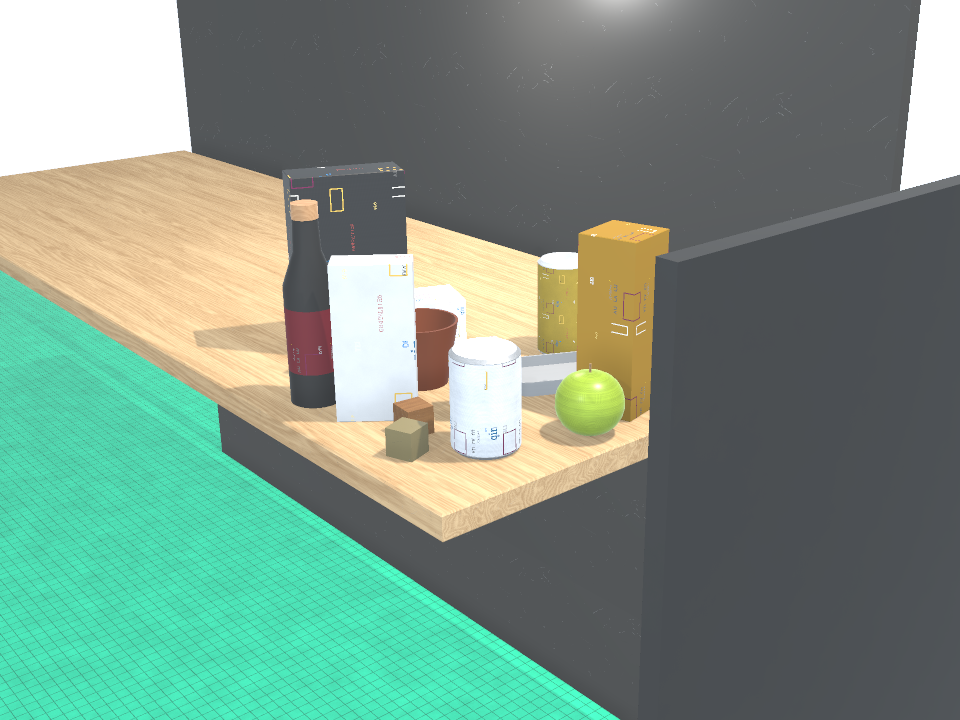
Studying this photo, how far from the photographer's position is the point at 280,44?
2.436 meters

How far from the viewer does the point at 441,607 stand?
2.433m

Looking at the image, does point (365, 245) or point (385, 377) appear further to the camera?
point (365, 245)

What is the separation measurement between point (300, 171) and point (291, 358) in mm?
264

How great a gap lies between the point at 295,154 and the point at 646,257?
1.400 meters

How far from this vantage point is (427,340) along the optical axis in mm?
1361

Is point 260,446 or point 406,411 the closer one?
point 406,411

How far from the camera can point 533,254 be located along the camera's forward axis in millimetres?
1972

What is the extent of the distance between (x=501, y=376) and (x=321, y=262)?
26.4 centimetres

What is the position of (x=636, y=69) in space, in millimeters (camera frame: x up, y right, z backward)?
(415, 224, -1699)

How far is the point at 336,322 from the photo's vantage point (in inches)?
50.05

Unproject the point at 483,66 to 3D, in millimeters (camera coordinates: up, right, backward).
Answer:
(483, 6, -1957)

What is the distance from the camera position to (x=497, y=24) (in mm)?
1906

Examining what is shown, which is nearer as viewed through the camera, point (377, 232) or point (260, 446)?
point (377, 232)

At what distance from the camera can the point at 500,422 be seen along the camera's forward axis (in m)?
1.201

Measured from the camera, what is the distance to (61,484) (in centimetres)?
298.6

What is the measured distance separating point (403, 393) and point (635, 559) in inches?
31.14
